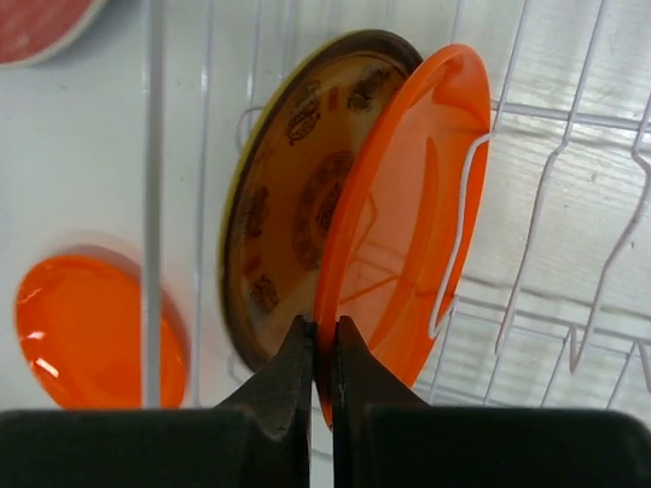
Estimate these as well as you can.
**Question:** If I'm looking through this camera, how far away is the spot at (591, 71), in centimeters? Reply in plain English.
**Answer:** I'd say 23.2 centimetres.

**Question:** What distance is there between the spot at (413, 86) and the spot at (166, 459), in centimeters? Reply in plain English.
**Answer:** It's about 13.8 centimetres.

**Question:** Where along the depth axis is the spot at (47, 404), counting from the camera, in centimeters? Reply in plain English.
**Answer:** Maybe 40.4 centimetres.

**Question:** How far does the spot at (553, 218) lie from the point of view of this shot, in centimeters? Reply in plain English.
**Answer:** 25.4 centimetres.

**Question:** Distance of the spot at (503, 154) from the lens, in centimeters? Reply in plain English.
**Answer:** Roughly 25.2 centimetres from the viewpoint.

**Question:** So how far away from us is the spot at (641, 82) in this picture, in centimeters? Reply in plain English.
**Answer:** I'd estimate 22.7 centimetres.

